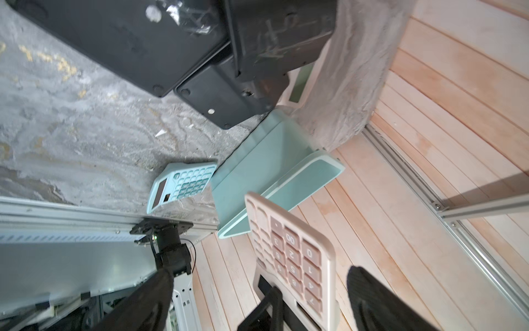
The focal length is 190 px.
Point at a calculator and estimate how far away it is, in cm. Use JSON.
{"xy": [182, 179], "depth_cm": 39.6}
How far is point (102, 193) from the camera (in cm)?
35.2
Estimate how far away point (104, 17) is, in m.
0.16
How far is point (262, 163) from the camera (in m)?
0.36
